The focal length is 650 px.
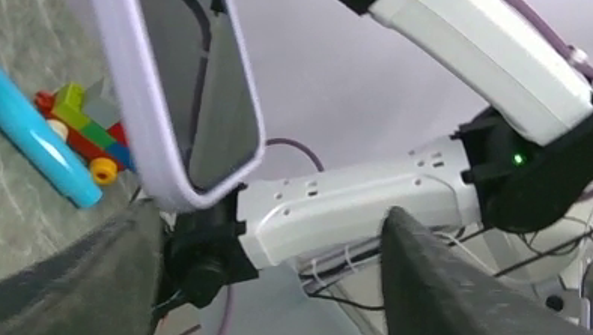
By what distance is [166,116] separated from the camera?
156mm

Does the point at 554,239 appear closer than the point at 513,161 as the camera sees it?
No

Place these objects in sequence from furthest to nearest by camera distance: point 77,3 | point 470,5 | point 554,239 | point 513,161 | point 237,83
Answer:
point 554,239
point 77,3
point 513,161
point 470,5
point 237,83

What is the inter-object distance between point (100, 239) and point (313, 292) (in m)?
0.84

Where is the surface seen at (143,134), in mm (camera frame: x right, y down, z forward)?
(-37, -8, 156)

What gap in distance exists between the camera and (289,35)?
77.4 cm

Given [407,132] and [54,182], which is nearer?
[54,182]

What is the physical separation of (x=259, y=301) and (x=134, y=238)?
714 millimetres

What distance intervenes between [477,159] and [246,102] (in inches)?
12.83

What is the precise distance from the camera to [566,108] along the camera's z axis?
437 mm

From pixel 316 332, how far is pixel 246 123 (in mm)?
739

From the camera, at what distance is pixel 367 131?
0.84 m

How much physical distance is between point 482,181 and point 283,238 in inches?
6.50

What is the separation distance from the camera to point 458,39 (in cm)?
39.7

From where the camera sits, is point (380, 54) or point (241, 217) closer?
point (241, 217)

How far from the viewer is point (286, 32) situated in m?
0.77

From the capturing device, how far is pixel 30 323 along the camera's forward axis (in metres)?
0.08

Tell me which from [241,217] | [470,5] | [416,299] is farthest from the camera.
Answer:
[241,217]

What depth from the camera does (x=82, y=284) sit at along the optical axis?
0.311 feet

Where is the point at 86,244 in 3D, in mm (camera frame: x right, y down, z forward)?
(-37, 13, 114)

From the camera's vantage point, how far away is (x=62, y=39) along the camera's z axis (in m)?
0.71

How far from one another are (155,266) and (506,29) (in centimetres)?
32.0

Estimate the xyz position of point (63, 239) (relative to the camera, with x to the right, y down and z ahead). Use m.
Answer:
(-0.209, 0.065, 0.585)
